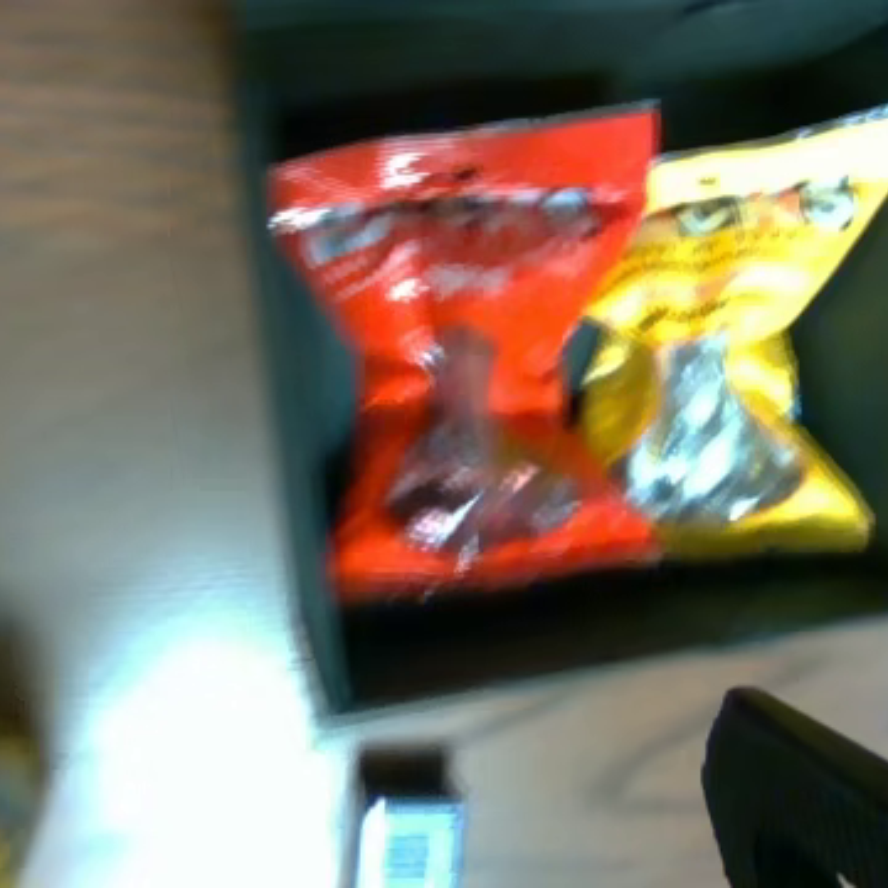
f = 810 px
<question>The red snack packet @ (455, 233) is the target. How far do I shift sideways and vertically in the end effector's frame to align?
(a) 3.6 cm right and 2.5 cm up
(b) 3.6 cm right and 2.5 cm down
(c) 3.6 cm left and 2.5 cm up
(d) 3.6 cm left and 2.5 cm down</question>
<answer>(a)</answer>
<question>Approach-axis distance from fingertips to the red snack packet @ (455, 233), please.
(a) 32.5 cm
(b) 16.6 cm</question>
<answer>(b)</answer>
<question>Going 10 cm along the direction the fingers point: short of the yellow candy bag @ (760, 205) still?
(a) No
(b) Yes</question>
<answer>(b)</answer>
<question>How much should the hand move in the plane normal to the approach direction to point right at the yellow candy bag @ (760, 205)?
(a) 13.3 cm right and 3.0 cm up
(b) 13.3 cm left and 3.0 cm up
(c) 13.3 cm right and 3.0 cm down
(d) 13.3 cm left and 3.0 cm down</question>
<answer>(a)</answer>
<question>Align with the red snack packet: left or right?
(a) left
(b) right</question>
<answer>(b)</answer>
